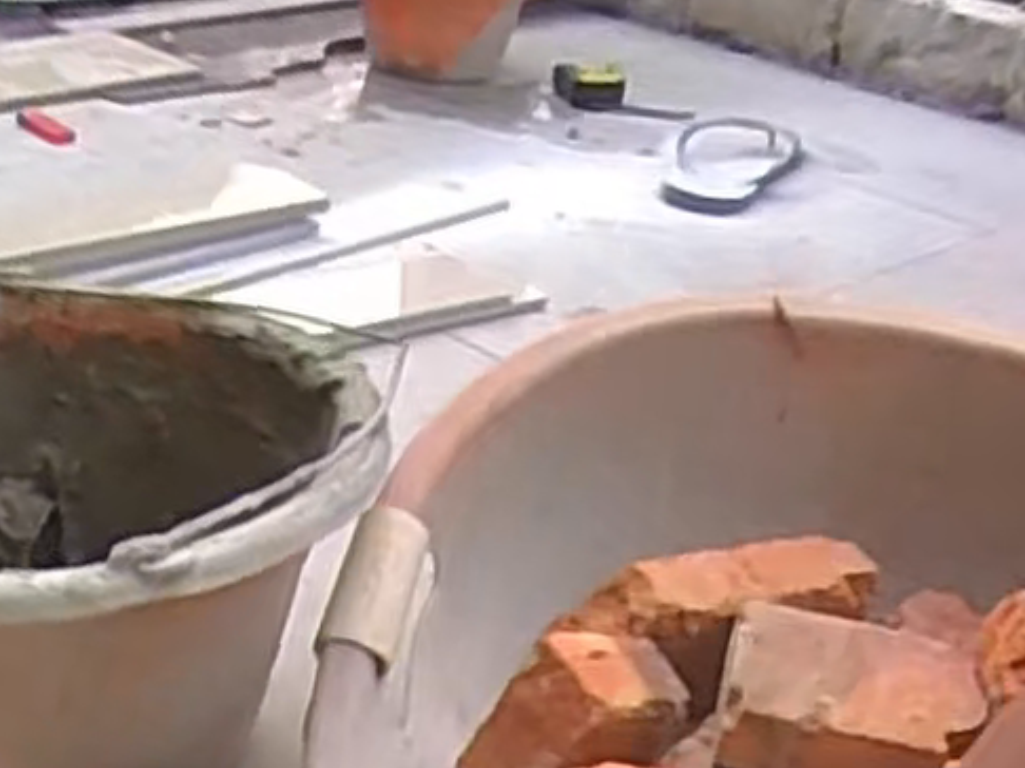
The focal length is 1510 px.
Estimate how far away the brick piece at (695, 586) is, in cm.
68.5
